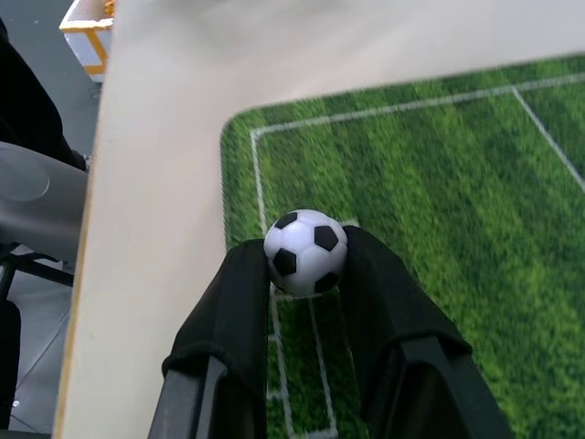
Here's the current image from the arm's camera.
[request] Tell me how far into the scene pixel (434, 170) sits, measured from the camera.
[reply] around 4.7 inches
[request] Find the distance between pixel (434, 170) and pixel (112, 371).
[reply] around 4.5 inches
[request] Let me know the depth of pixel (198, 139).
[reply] around 5.5 inches
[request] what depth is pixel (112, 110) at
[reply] around 6.2 inches
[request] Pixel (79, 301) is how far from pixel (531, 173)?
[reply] around 5.8 inches
